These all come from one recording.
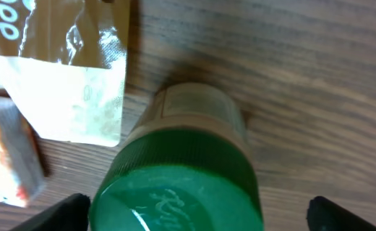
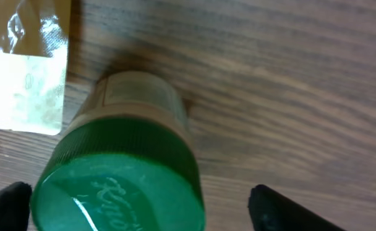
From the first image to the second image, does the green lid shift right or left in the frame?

Left.

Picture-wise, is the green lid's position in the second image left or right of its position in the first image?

Left.

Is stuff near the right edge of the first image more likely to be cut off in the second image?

No.

